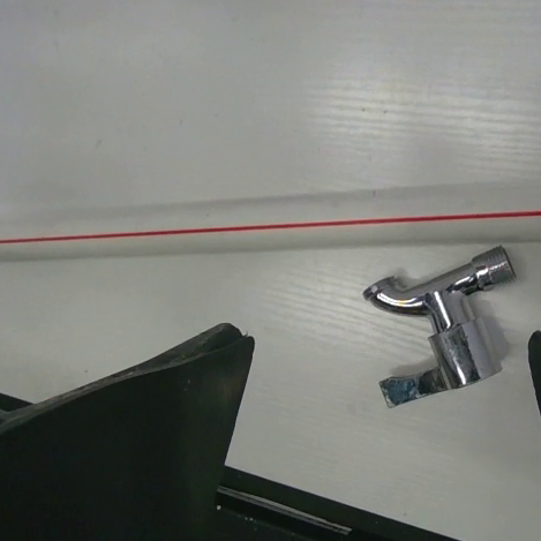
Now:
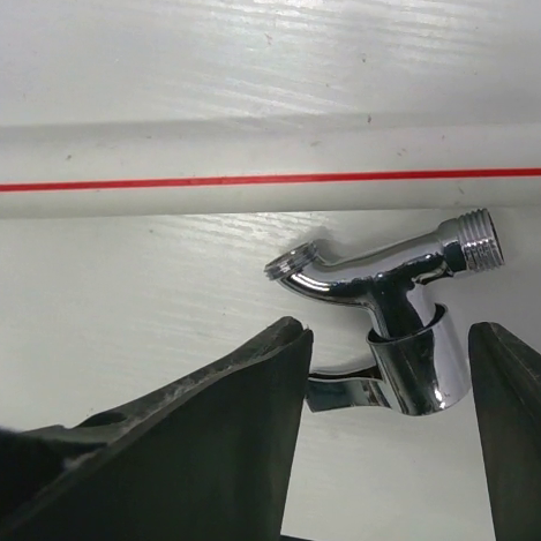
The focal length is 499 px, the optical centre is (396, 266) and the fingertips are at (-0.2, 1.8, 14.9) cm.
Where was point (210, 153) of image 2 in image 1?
[306, 211]
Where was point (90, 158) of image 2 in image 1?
[223, 215]
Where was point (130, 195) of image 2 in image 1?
[249, 236]
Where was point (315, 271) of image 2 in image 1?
[394, 293]
